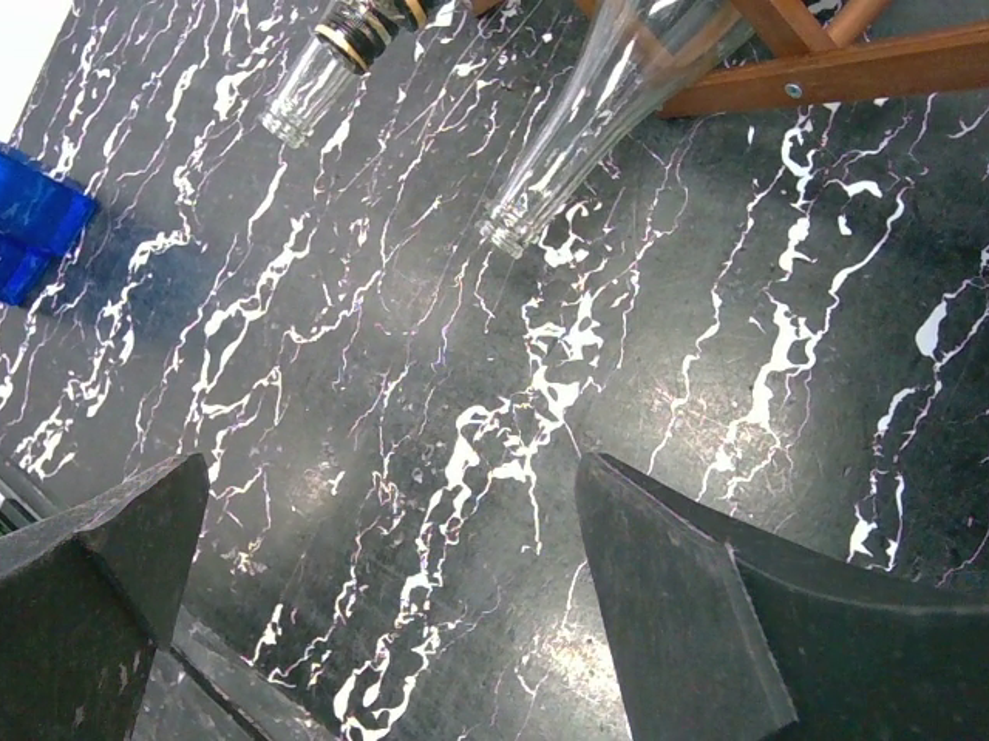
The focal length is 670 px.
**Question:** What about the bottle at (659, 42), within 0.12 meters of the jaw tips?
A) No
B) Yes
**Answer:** A) No

